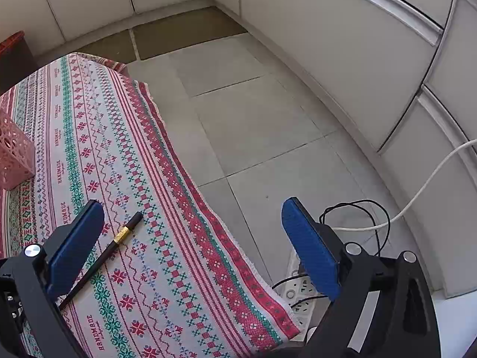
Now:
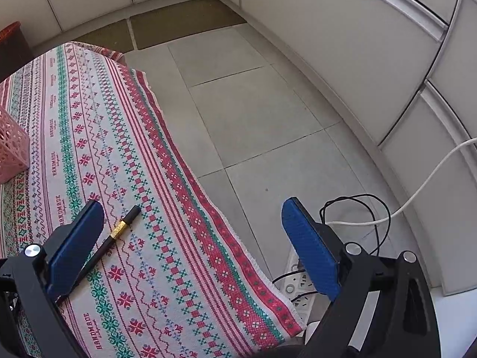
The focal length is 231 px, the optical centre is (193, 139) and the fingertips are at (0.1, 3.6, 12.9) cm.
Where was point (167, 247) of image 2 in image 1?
[168, 251]
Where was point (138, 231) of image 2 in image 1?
[141, 236]
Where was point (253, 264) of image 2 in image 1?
[251, 268]
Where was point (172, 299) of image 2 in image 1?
[172, 301]
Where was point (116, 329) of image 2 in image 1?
[118, 331]
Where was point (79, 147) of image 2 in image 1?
[83, 156]
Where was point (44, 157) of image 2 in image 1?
[50, 165]
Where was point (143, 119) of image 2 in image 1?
[146, 129]
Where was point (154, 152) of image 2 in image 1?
[156, 161]
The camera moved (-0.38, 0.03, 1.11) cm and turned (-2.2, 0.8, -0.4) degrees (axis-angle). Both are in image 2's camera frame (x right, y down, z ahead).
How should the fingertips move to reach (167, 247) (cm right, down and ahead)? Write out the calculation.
Same point in image 1: (168, 251)
Lens distortion: too large to triangulate
Depth ≈ 19.5 cm
Right of the camera ≈ -2.4 cm
Down from the camera ≈ 9.9 cm
Offset = (right, down, depth) − fingertips = (-2.4, 9.9, 19.5) − (0.1, 3.6, 12.9) = (-2.5, 6.3, 6.6) cm
Would closing now pinch that exact spot? no
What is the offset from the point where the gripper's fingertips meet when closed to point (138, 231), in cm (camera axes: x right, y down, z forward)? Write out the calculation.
Same point in image 1: (141, 236)
Lens distortion: small
Without the rotation = (141, 236) rotated by (2.2, -0.8, 0.4) degrees = (138, 226)
Disparity in y = 226 − 231 = -5 px, too small to triangulate
Depth ≈ 20.9 cm
Right of the camera ≈ -5.4 cm
Down from the camera ≈ 9.0 cm
Offset = (right, down, depth) − fingertips = (-5.4, 9.0, 20.9) − (0.1, 3.6, 12.9) = (-5.5, 5.4, 8.0) cm
Would closing now pinch that exact spot? no
